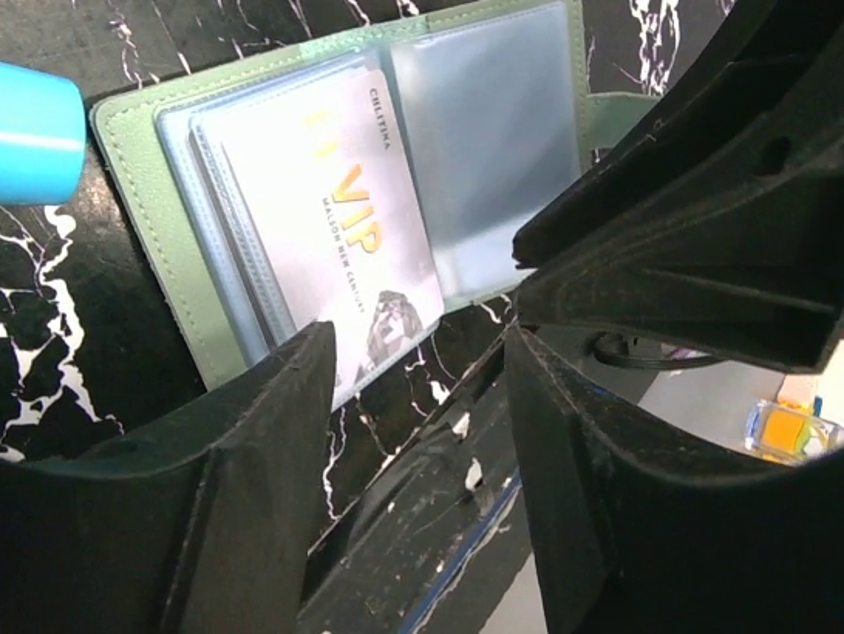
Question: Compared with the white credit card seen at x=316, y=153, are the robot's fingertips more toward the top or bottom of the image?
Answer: Bottom

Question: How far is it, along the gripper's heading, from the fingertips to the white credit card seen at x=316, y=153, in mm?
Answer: 46mm

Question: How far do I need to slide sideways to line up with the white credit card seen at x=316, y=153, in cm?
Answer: Left 2.8cm

